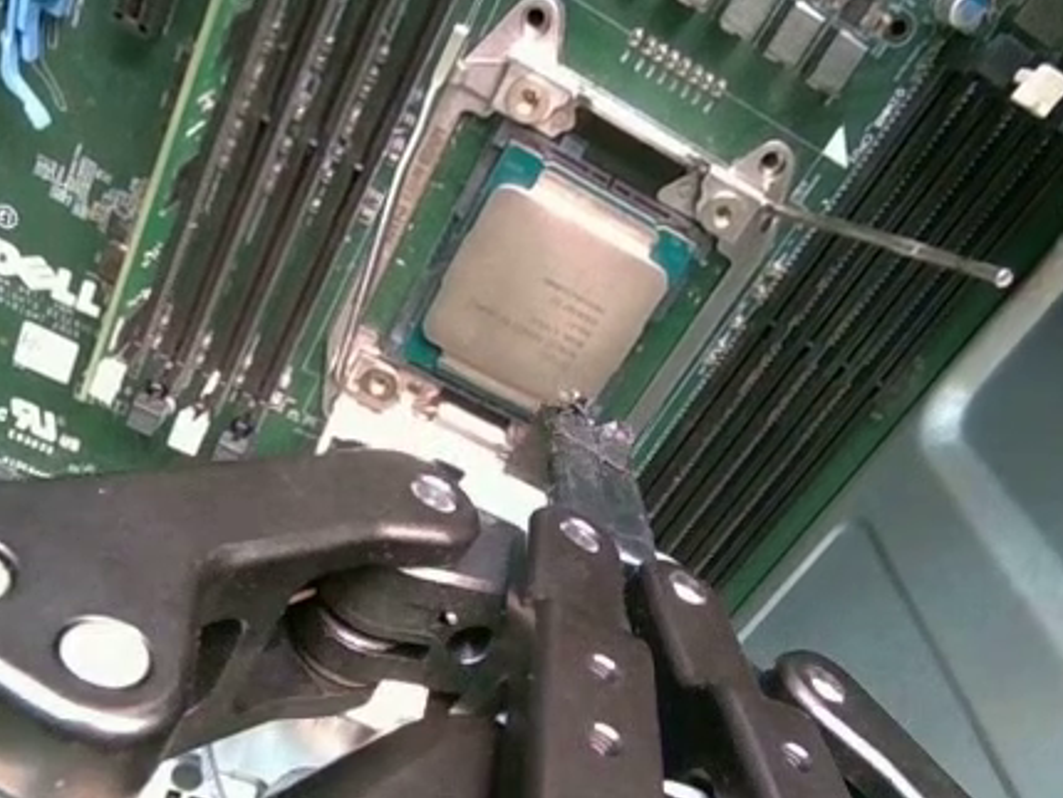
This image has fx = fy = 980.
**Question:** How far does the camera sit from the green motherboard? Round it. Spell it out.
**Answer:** twenty centimetres

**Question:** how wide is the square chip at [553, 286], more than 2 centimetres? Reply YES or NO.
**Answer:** YES

